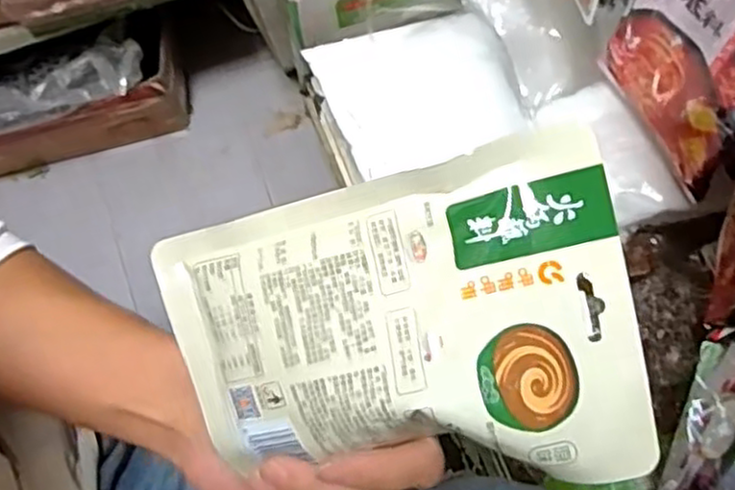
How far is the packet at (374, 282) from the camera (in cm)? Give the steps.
Opposite edges: (163, 304), (634, 304)
Real size ≈ 17.5 cm
Size in pixels = 634 - 163 = 471 px
Focal length ≈ 720 px
Distance from the camera = focal length * real size / size in pixels = 720 * 17.5 / 471 = 26.8 cm
